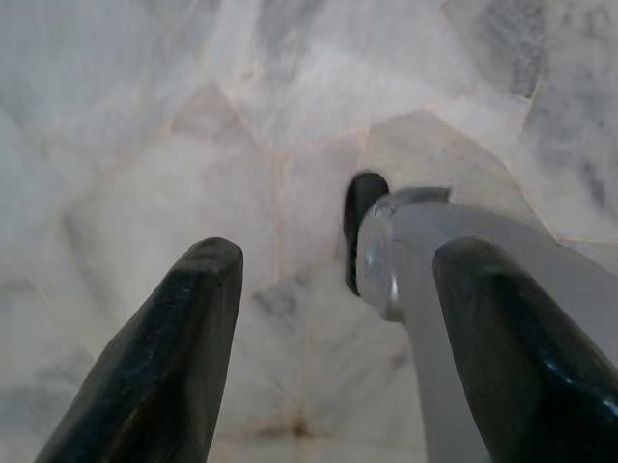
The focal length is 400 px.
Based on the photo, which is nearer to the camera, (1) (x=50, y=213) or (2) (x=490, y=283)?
(2) (x=490, y=283)

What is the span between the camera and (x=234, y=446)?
678mm

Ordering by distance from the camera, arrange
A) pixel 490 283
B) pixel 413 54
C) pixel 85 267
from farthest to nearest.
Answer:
pixel 85 267
pixel 413 54
pixel 490 283

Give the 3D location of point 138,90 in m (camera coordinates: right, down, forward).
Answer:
(-0.265, -0.216, 0.603)

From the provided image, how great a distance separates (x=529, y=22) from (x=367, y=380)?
0.60 meters

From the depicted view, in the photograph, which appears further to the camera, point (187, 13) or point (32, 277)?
point (32, 277)

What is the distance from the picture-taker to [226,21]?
58.3cm

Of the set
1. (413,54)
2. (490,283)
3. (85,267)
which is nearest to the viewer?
(490,283)

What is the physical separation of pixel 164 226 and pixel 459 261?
60.4cm

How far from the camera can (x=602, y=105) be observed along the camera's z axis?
1.892 ft

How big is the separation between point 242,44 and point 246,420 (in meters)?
0.61

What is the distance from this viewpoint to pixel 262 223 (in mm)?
621

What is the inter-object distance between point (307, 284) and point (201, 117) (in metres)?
0.31

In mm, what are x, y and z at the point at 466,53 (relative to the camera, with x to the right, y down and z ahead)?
(230, -259, 572)

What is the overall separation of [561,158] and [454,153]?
0.16 metres

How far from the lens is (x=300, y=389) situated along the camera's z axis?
0.66 metres

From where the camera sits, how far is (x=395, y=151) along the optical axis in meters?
0.59

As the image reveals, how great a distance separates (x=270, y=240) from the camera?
62.3 centimetres

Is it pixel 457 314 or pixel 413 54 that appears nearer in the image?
pixel 457 314

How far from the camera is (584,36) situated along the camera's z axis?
56.4cm

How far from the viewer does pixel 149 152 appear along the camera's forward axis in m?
0.62

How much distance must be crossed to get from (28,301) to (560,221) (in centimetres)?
88.5

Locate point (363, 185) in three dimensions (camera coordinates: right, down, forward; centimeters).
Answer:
(8.0, -6.7, 59.1)
